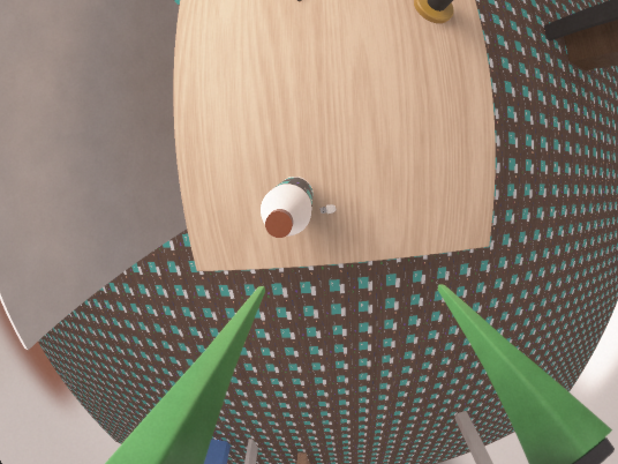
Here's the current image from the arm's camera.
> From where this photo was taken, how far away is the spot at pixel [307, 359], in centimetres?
169.7 centimetres
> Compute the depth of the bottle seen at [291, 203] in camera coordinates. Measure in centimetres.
30.3 centimetres
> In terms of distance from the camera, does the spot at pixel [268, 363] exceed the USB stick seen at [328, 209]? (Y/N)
Y
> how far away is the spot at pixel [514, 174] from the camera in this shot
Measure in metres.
1.252 metres
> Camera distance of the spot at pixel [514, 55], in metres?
0.998 metres
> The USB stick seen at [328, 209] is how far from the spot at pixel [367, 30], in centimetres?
37.1 centimetres
